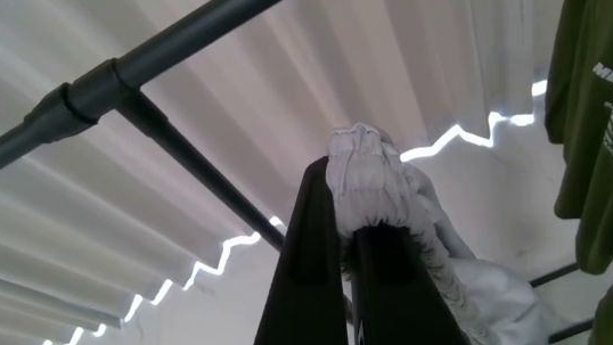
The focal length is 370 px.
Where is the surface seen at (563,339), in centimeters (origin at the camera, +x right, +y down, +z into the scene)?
(67.0, 43.8, 95.1)

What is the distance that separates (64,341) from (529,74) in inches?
85.39

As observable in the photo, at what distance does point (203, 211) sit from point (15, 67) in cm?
75.0

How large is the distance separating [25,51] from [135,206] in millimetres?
589

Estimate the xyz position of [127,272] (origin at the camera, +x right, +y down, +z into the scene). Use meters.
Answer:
(-0.718, 0.400, 1.452)

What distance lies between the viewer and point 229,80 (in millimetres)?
1069

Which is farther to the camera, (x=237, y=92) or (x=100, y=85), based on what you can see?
(x=237, y=92)

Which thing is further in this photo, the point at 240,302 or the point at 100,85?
the point at 240,302

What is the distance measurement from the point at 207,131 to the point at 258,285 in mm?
651

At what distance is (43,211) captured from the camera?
1.146 metres

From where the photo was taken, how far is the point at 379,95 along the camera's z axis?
1242 millimetres

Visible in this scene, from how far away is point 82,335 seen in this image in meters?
1.671

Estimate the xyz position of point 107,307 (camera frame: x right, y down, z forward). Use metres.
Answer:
(-0.850, 0.579, 1.544)

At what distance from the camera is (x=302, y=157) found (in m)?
1.342

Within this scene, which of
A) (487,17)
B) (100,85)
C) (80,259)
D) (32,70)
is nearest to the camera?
(100,85)

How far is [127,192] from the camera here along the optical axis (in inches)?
48.56

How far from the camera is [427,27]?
3.595 ft

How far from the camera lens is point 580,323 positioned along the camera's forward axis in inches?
37.73

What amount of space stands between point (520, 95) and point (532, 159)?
22.6 cm

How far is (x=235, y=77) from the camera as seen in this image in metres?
1.070

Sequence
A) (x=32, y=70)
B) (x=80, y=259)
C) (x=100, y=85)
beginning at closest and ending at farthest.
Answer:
(x=100, y=85) < (x=32, y=70) < (x=80, y=259)

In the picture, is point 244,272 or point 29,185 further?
point 244,272

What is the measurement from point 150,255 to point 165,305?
0.281 metres
